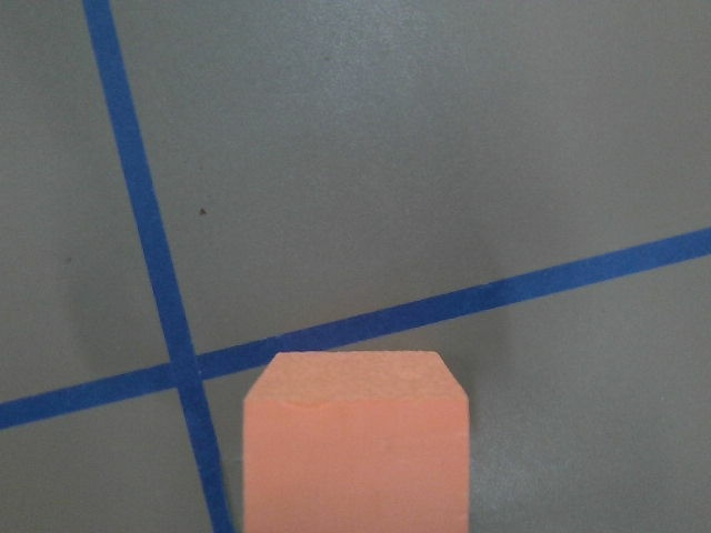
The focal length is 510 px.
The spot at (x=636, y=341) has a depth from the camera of 20 centimetres.
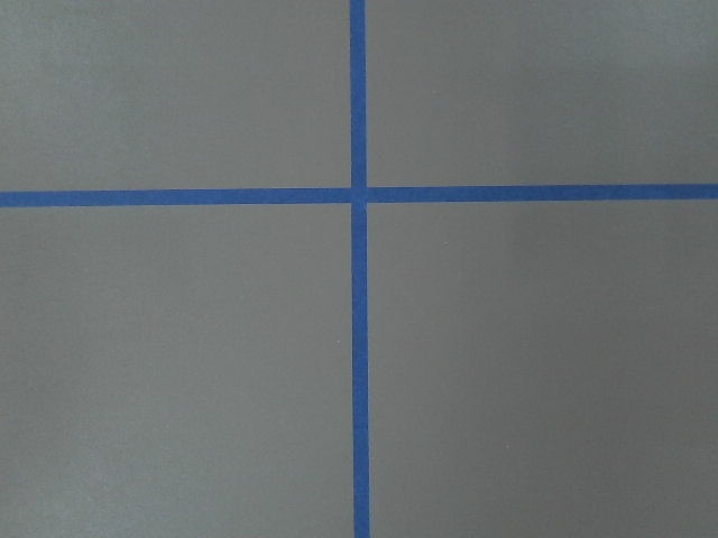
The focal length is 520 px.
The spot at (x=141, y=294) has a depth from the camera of 34 centimetres.
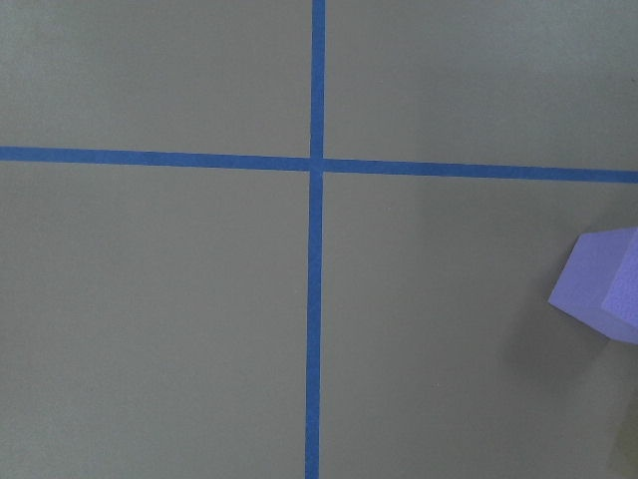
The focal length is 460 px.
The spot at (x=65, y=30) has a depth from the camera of 33 centimetres.
